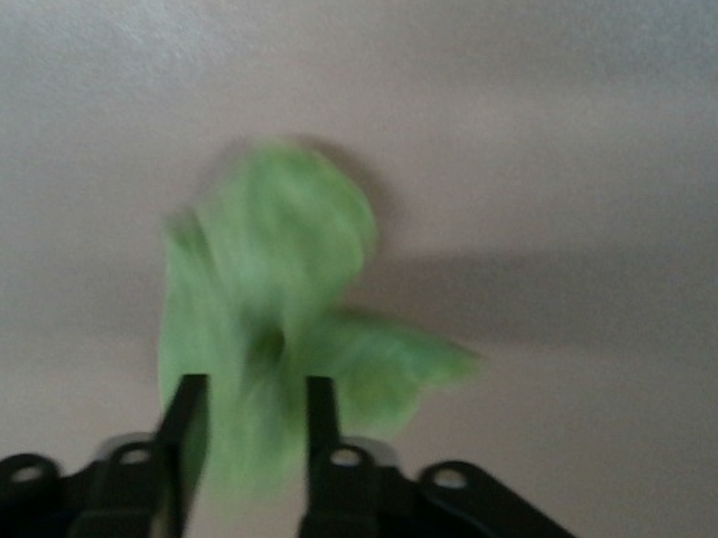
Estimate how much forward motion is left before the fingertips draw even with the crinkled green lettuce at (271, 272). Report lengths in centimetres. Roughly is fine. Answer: 5 cm from the fingertips.
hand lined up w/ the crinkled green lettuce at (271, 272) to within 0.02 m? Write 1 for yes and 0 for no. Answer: 0
